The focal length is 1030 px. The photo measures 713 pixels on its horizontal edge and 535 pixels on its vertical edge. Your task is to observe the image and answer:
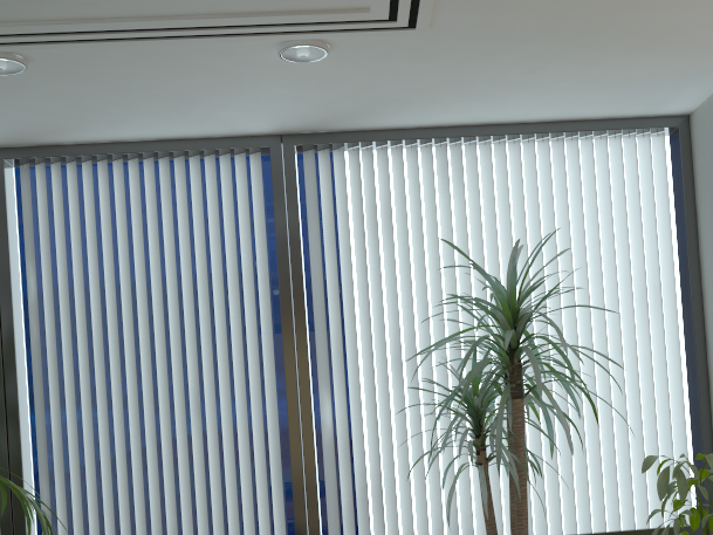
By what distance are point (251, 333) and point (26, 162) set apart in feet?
4.88

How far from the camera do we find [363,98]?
17.0 feet

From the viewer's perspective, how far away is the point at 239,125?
552 cm

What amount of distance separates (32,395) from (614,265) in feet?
10.6

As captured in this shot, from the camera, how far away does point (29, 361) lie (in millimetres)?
5680

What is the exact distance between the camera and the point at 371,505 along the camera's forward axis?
18.2 feet

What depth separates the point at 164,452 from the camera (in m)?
5.57

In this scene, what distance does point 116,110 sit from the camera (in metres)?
5.17

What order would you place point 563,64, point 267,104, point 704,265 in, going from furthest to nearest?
1. point 704,265
2. point 267,104
3. point 563,64

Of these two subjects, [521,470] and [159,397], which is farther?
[159,397]

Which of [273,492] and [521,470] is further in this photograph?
[273,492]

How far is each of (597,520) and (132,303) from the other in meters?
2.81

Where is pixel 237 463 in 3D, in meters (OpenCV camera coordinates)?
(-0.65, 1.06, 5.60)

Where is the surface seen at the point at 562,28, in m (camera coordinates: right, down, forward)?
(0.86, -0.98, 4.37)

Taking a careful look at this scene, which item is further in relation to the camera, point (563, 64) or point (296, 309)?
point (296, 309)

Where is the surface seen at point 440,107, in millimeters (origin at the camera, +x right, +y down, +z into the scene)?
(432, -806, 5364)

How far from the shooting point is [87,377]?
18.4 feet

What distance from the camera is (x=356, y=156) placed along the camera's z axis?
5785 millimetres

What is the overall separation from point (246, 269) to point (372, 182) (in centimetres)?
84

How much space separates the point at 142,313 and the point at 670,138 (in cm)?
309

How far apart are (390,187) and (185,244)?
115cm

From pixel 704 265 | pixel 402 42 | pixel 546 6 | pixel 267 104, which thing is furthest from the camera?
pixel 704 265

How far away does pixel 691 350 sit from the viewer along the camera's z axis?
221 inches
